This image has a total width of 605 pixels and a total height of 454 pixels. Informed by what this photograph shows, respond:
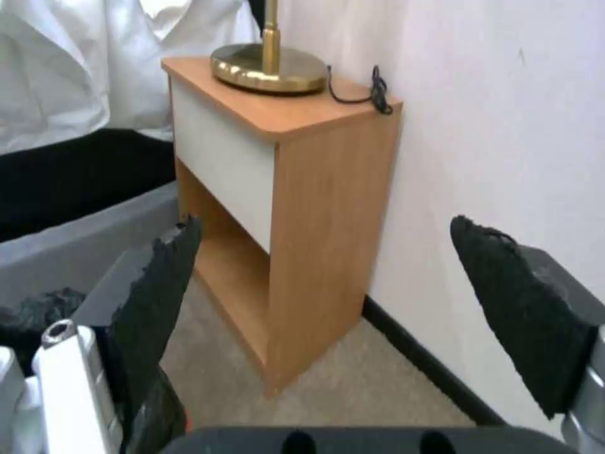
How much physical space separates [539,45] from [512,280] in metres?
0.485

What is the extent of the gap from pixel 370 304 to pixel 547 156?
0.467m

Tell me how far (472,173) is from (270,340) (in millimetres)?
435

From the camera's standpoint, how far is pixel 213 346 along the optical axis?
0.721 metres

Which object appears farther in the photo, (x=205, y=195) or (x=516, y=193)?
(x=205, y=195)

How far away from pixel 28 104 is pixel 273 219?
460mm

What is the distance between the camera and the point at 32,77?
20.16 inches

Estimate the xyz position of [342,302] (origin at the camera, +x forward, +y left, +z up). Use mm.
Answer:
(720, -93, -132)

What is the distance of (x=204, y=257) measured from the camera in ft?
2.693

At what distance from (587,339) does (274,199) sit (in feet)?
1.348

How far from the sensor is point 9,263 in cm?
58.0

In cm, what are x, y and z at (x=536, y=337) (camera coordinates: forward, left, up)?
(8.2, -6.4, -2.2)

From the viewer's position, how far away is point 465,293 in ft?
2.007

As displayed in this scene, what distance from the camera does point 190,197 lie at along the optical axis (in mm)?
779

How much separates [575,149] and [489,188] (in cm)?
12.1

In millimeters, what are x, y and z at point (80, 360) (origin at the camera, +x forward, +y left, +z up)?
(64, 47, -21)

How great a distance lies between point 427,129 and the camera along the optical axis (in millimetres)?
588

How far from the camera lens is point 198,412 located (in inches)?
24.04

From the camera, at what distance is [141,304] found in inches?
3.23

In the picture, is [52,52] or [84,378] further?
[52,52]

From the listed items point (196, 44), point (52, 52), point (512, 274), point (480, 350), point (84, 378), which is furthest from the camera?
point (196, 44)

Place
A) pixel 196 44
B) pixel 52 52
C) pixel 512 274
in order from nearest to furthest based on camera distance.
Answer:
pixel 512 274, pixel 52 52, pixel 196 44

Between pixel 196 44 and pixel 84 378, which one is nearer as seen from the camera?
pixel 84 378
